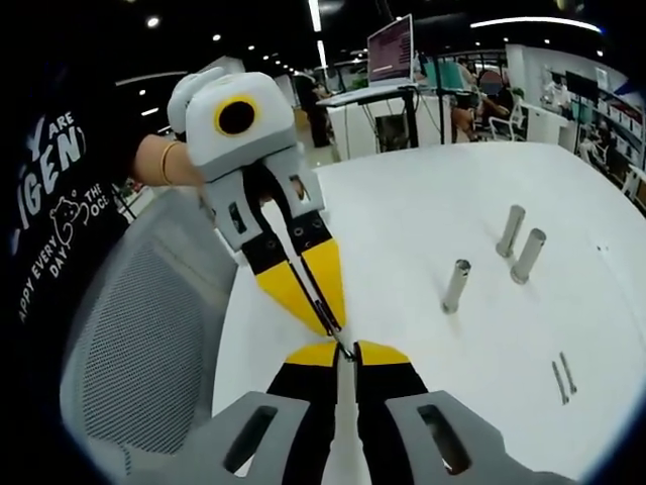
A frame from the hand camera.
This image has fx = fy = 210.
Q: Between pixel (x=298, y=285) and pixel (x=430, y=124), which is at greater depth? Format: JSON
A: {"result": "pixel (x=430, y=124)"}
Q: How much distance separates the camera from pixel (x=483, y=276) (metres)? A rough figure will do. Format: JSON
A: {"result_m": 0.20}
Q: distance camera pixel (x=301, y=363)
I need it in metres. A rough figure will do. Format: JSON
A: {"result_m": 0.08}
